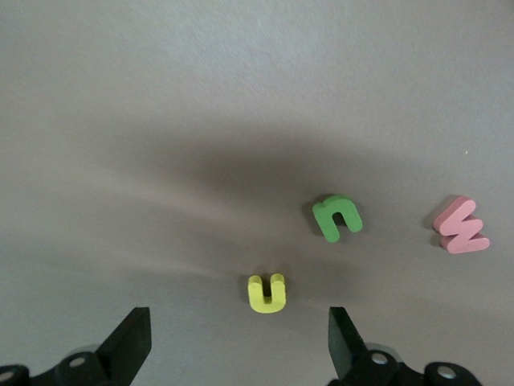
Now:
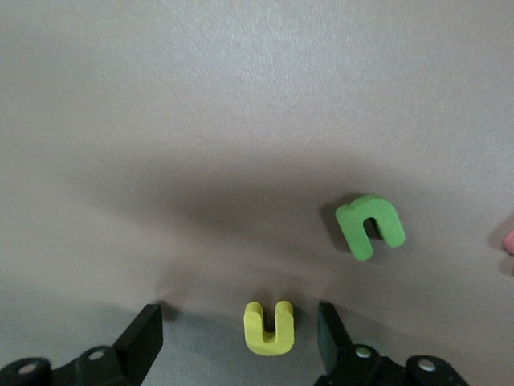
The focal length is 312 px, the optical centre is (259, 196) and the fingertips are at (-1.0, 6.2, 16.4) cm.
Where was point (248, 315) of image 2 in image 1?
[251, 285]
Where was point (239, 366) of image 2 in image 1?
[239, 317]
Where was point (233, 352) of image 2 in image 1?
[233, 305]
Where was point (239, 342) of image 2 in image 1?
[238, 297]
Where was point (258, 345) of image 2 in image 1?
[259, 306]
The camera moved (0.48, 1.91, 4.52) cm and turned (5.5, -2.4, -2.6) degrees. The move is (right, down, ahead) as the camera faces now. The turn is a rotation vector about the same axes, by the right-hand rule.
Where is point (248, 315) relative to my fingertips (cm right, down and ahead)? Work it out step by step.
Same point in image 1: (251, 285)
Lens distortion: small
Without the rotation = (251, 285) rotated by (-5.5, 2.4, 2.6) degrees = (259, 318)
Parallax in x = 259 − 248 = 11 px
Pixels from centre = 259 − 259 = 0 px
Depth = (focal length × move right − pixels from centre × move ahead) / parallax = (312 × 0.48 − 0 × 4.52) / 11 = (149.76 − 0) / 11 = 149.76 / 11 = 13.6 cm
Right of the camera = (x − centre x) × depth / focal length = (248 − 259) × 13.6 / 312 = -0.5 cm
Down from the camera = (y − centre y) × depth / focal length = (315 − 196) × 13.6 / 312 = 5.2 cm
From the fingertips = (right, down, depth) − fingertips = (-0.5, 5.2, 13.6) − (-1.0, 6.2, 16.4) = (0.5, -1.0, -2.8) cm
Between the fingers? maybe
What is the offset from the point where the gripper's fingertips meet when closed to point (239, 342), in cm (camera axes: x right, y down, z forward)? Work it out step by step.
Same point in image 1: (238, 297)
Lens distortion: small, but there's too little parallax to triangulate reliably
Depth ≈ 15.3 cm
Right of the camera = (x − centre x) × depth / focal length = (239 − 259) × 15.3 / 312 = -1.0 cm
Down from the camera = (y − centre y) × depth / focal length = (342 − 196) × 15.3 / 312 = 7.2 cm
From the fingertips = (right, down, depth) − fingertips = (-1.0, 7.2, 15.3) − (-1.0, 6.2, 16.4) = (0.0, 1.0, -1.1) cm
Between the fingers? yes
